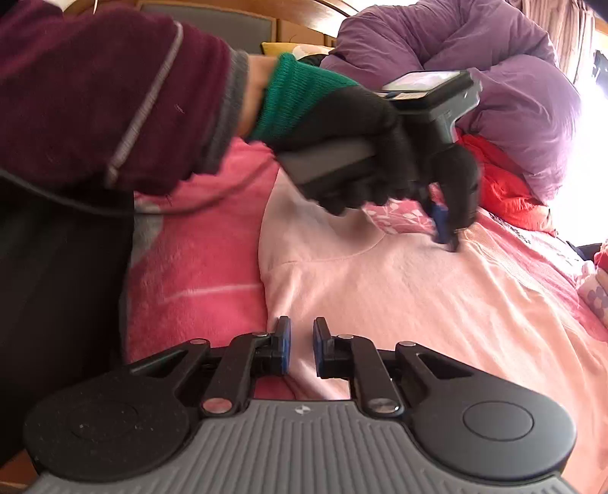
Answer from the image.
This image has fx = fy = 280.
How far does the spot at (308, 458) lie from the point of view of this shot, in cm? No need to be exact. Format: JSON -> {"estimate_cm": 4}
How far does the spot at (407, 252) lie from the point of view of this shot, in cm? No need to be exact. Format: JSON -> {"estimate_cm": 24}
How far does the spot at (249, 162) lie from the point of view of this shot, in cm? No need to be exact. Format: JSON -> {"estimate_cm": 32}
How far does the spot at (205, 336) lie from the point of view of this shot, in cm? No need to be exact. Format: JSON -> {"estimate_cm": 13}
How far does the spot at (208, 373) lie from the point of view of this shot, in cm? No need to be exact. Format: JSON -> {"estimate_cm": 8}
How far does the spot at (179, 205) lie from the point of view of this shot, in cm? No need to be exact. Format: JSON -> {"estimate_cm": 21}
